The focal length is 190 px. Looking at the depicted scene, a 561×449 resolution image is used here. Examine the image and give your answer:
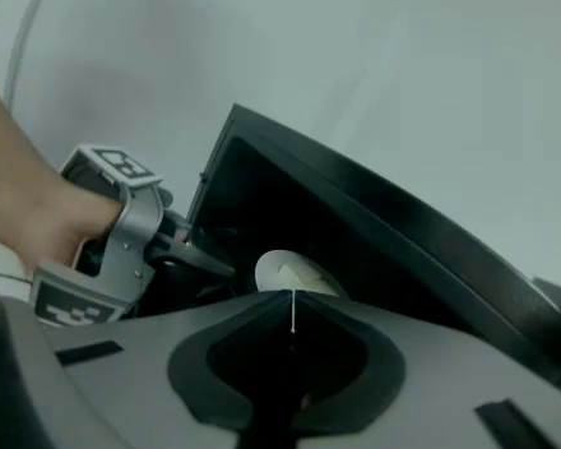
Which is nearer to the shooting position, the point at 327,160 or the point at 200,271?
the point at 327,160

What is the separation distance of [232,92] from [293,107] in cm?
20.8

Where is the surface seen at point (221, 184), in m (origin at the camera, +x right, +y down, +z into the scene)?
(-0.078, -0.051, 0.245)

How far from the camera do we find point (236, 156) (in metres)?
0.228

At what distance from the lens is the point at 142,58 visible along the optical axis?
0.988 feet

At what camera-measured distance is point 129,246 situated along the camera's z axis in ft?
0.388

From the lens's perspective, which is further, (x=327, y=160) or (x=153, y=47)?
(x=153, y=47)

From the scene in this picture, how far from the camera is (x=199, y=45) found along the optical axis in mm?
337

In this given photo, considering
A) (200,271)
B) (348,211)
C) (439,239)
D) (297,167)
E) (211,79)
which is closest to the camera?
(439,239)

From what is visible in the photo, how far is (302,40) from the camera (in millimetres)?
425

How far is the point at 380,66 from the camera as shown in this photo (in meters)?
0.461

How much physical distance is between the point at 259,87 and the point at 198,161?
284 millimetres

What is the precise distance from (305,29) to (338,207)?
641 millimetres

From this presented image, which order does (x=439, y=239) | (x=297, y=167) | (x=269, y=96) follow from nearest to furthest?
(x=439, y=239), (x=297, y=167), (x=269, y=96)

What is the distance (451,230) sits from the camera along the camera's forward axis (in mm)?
70

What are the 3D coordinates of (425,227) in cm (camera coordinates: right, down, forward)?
(6.9, 0.3, 7.9)

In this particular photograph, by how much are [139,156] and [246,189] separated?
41.4 centimetres

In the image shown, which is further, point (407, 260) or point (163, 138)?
point (163, 138)

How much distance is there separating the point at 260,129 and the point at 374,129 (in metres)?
0.486

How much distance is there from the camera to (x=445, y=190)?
375 mm

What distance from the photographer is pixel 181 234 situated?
170mm

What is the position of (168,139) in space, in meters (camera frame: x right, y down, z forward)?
(-0.312, -0.224, 0.465)

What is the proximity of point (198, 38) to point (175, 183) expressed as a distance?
40.1 cm
